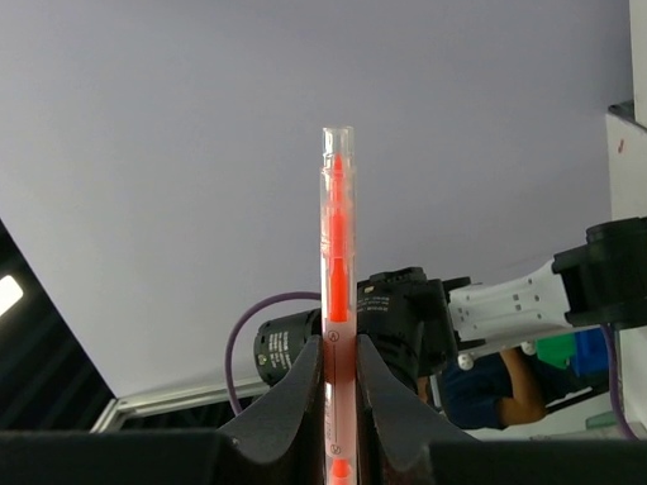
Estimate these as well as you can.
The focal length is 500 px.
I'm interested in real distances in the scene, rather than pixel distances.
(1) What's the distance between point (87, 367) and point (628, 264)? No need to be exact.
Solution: 278 centimeters
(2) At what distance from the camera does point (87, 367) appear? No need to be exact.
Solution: 264 centimeters
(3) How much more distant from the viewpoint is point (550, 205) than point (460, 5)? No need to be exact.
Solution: 10 centimeters
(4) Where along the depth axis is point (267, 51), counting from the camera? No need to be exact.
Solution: 65 centimeters
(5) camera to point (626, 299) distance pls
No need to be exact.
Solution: 38 centimeters
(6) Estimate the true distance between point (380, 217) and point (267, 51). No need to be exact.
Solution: 27 centimeters
